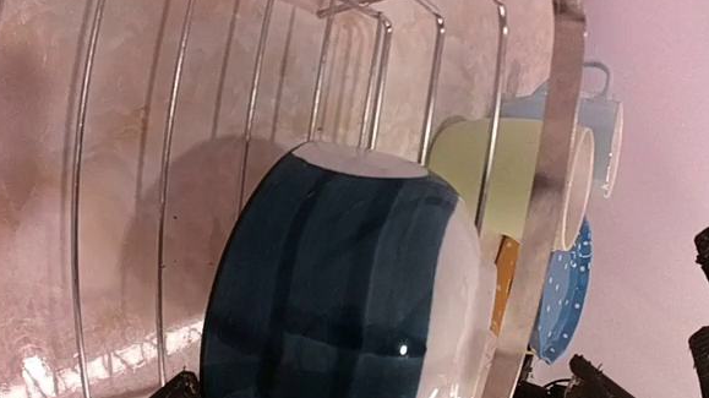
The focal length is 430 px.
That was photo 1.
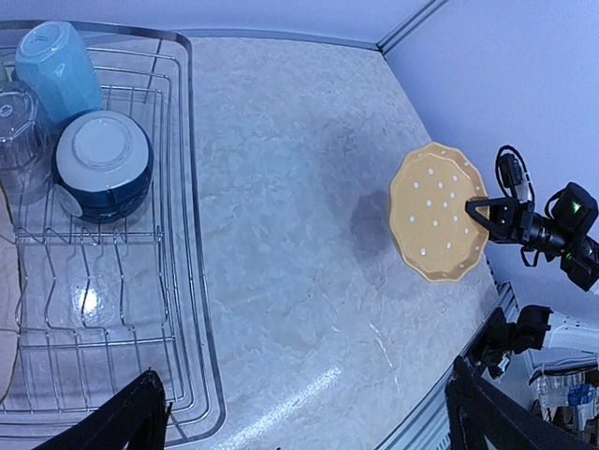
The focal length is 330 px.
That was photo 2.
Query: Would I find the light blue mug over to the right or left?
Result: left
